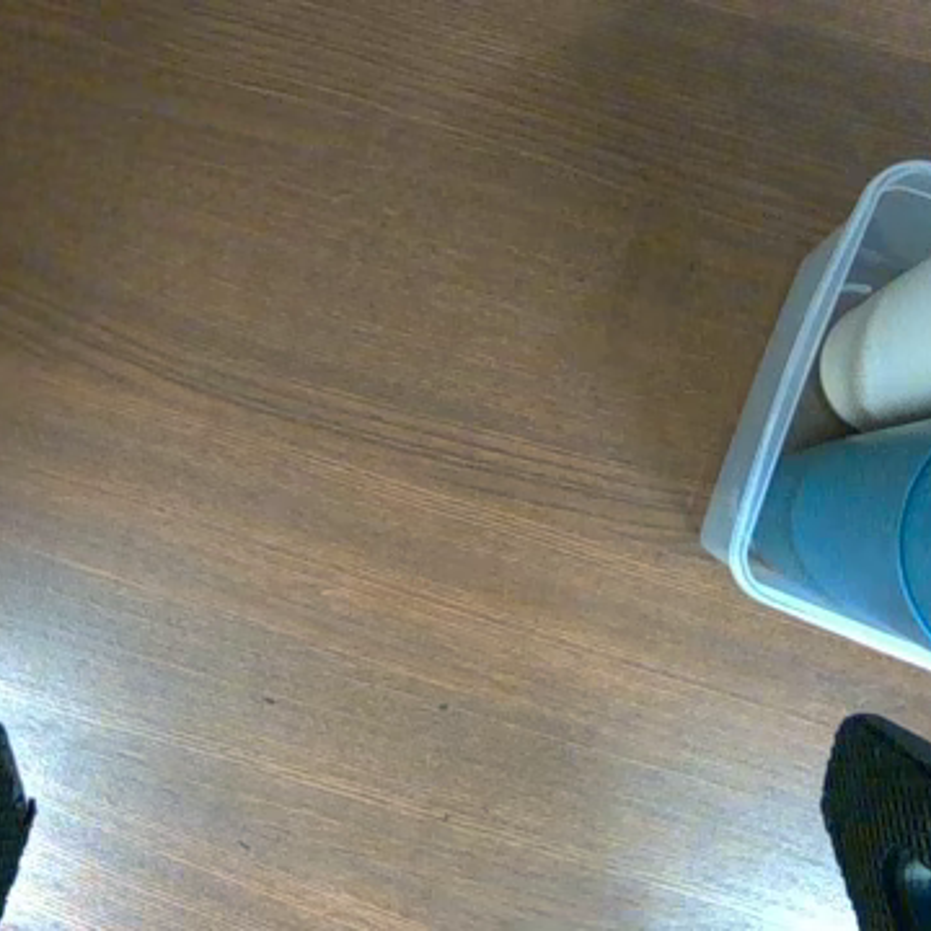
**Question:** Tell me whether the jaws would still fall short of the container at pixel (924, 203) once pushed 53 cm along their axis.
[A] No
[B] Yes
**Answer:** [A] No

**Question:** Left or right: which way must the jaws travel to line up with the container at pixel (924, 203)?
[A] left
[B] right
**Answer:** [B] right

